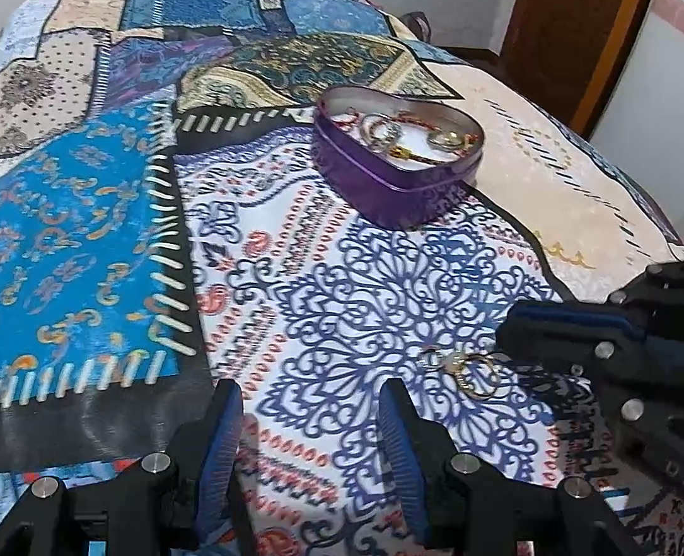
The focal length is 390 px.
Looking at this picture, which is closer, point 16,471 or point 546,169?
point 16,471

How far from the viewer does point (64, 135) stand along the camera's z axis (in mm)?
238

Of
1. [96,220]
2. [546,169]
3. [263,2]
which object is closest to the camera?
[96,220]

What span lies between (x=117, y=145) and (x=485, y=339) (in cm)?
26.9

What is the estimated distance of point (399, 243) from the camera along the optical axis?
18.2 centimetres

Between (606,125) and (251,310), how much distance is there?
1.325m

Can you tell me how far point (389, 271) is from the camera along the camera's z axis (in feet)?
0.562

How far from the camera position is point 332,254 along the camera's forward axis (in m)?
0.177

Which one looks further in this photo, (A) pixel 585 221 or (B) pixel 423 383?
(A) pixel 585 221

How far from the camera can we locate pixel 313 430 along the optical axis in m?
0.135

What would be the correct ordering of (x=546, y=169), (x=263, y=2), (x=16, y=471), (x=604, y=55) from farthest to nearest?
1. (x=604, y=55)
2. (x=263, y=2)
3. (x=546, y=169)
4. (x=16, y=471)

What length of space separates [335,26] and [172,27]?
0.929 feet

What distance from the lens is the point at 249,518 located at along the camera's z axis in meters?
0.111

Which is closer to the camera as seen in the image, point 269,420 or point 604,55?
point 269,420

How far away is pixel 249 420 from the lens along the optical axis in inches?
5.38

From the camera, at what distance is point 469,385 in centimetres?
14.3

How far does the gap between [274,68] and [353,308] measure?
0.216 meters

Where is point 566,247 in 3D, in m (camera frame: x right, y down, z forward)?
(0.122, -0.017, 0.185)

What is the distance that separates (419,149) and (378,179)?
47 millimetres

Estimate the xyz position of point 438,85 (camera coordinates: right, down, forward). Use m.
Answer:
(0.090, -0.176, 0.316)

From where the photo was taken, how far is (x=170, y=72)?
0.358 meters

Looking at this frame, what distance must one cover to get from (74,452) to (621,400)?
189 mm

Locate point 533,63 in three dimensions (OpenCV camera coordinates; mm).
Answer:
(1043, -1147, 1669)
